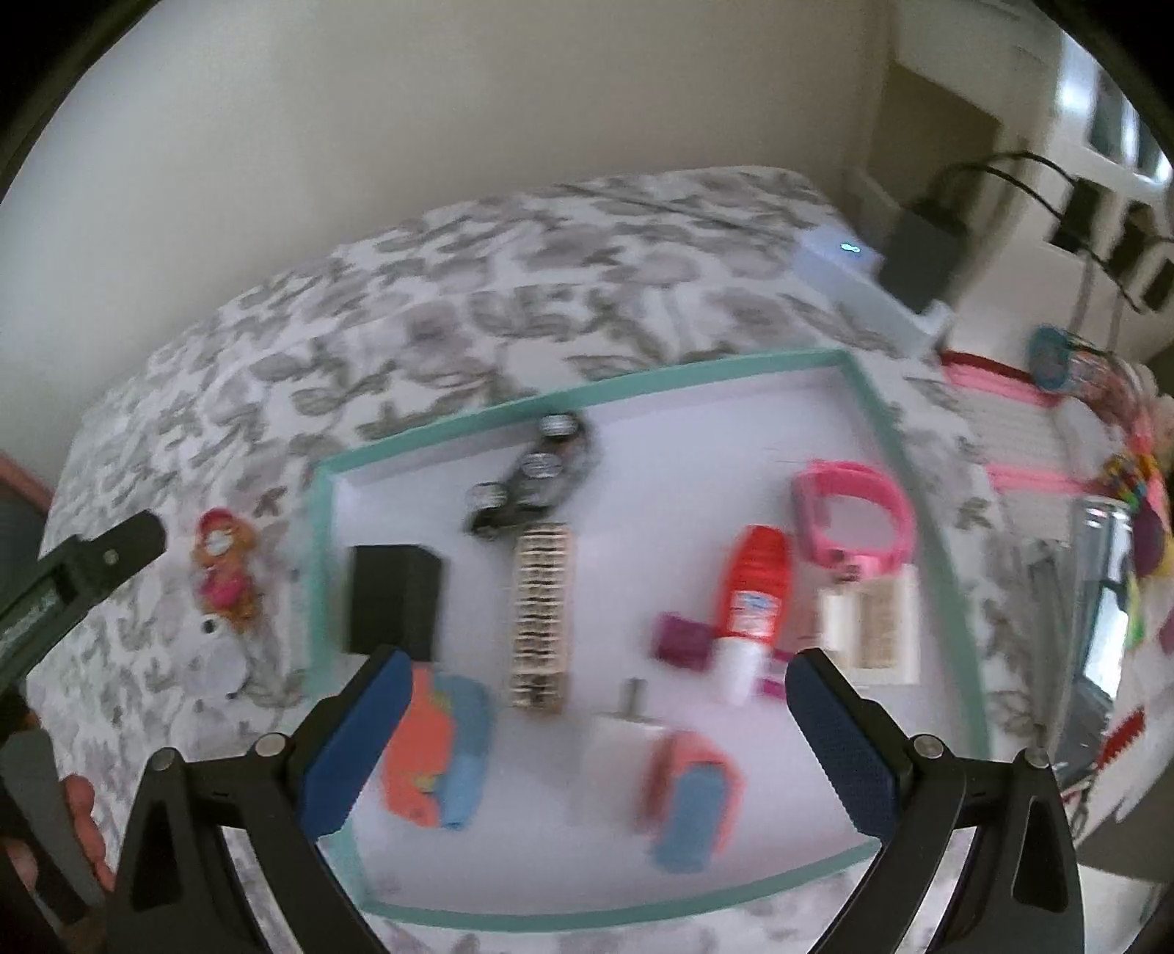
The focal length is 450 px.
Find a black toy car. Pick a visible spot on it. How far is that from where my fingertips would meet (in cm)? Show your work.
Where the fingertips would meet: pixel (598, 642), depth ~ 12.9 cm
Black toy car: pixel (556, 465), depth ~ 19.3 cm
Forward = object depth - fingertip depth = 19.3 - 12.9 = 6.4 cm
Right of the fingertips ~ -1.8 cm
Down from the fingertips ~ -5.9 cm
Straight-line distance = sqrt(forward**2 + right**2 + down**2) = sqrt(6.4**2 + (-1.8)**2 + (-5.9)**2) = 8.9 cm
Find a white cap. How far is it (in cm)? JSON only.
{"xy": [739, 660], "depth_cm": 15.1}
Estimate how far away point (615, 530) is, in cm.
20.8
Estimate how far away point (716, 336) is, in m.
0.25
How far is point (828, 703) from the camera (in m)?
0.08
